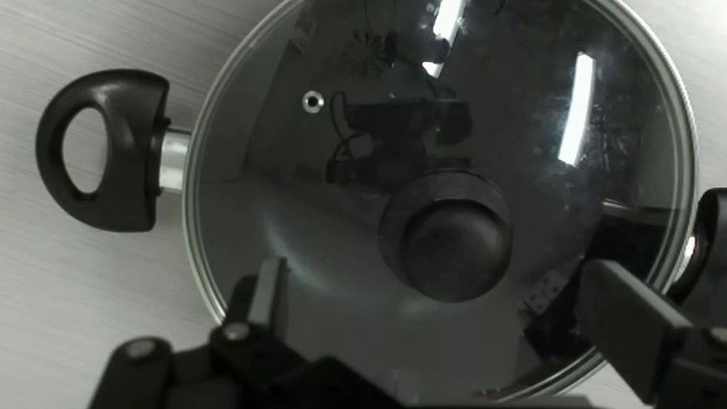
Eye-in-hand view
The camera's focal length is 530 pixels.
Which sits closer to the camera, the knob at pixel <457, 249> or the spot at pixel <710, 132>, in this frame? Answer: The knob at pixel <457, 249> is the nearer one.
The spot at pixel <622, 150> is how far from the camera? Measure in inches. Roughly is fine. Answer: I'd estimate 10 inches.
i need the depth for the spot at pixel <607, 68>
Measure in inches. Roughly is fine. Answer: Somewhere near 10 inches.
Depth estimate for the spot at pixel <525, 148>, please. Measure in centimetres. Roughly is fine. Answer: Depth: 26 centimetres.
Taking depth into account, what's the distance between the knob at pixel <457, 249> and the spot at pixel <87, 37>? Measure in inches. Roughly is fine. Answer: It comes to 11 inches.
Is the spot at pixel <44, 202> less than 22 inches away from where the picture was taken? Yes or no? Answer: yes
